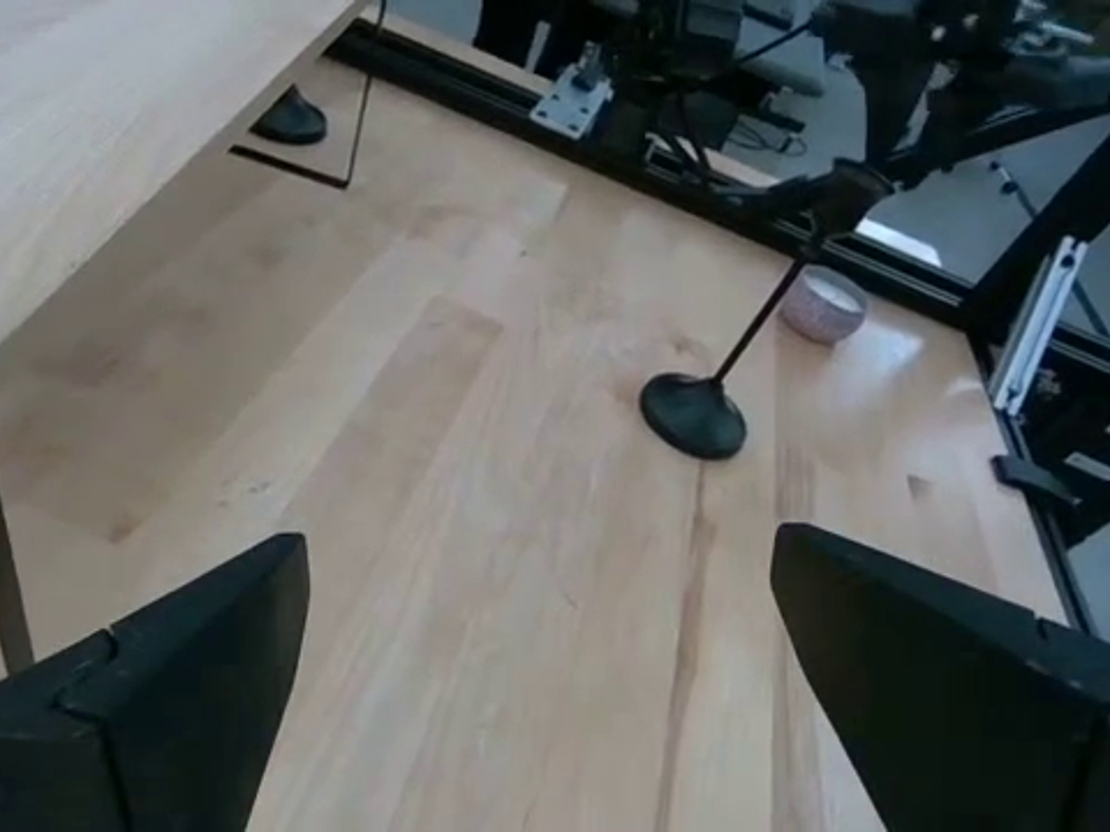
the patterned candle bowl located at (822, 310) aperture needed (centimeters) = 6.0
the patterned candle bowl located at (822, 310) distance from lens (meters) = 0.566
